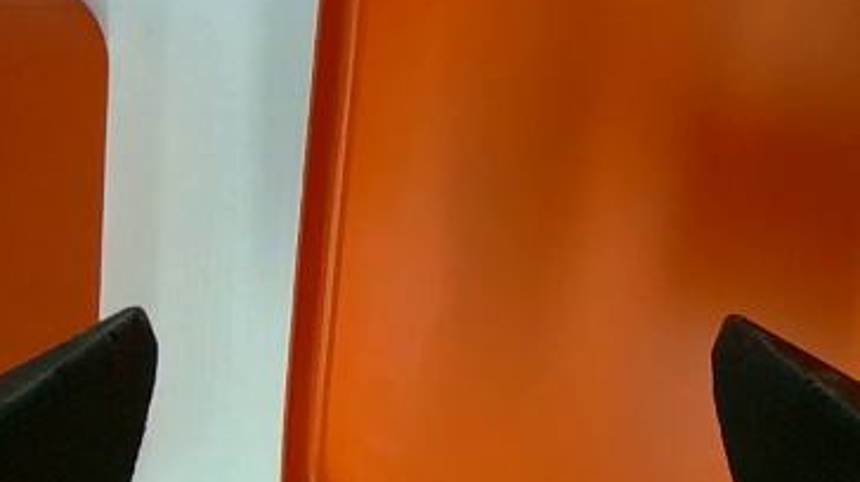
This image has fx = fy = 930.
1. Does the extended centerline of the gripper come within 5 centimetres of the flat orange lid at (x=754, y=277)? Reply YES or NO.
NO.
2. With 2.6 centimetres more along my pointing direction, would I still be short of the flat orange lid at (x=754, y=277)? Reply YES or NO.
YES.
